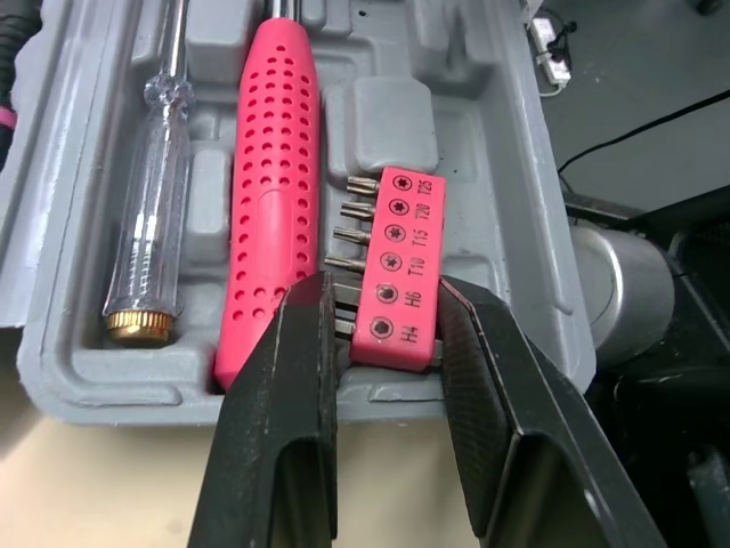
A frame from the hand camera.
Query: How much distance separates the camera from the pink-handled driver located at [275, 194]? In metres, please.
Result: Approx. 0.102 metres
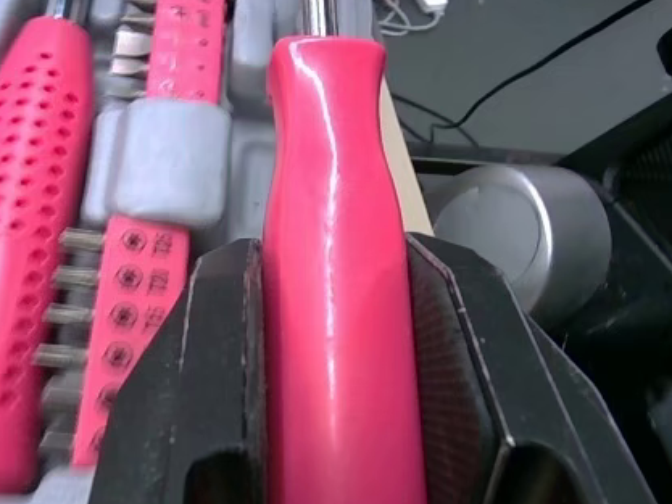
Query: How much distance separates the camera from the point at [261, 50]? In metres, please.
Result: Approx. 0.149 metres
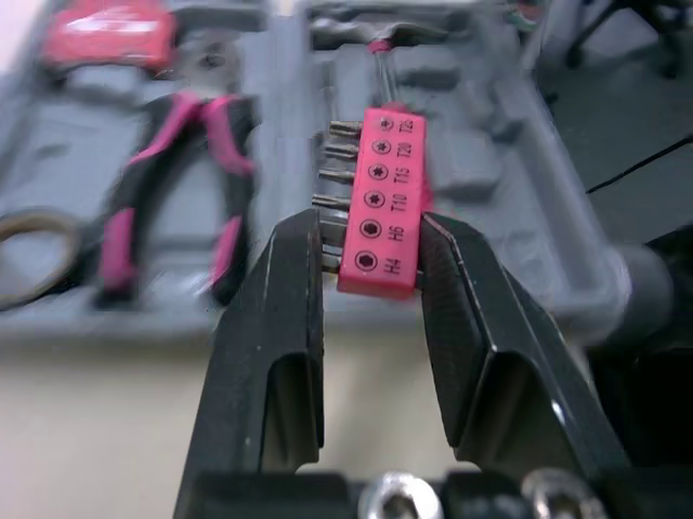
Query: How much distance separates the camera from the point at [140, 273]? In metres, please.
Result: Approx. 0.162 metres
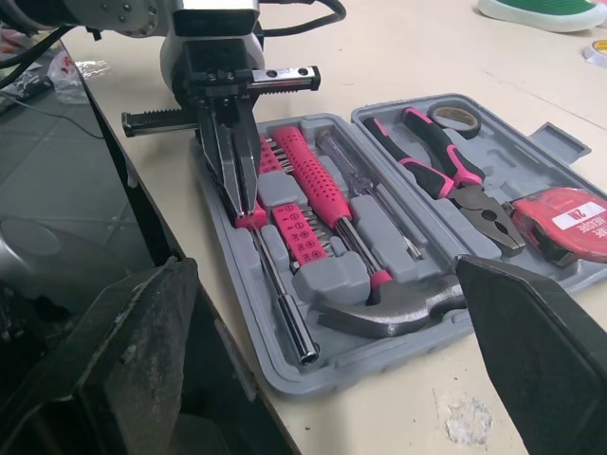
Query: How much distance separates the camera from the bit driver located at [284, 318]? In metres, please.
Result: Approx. 0.179 metres
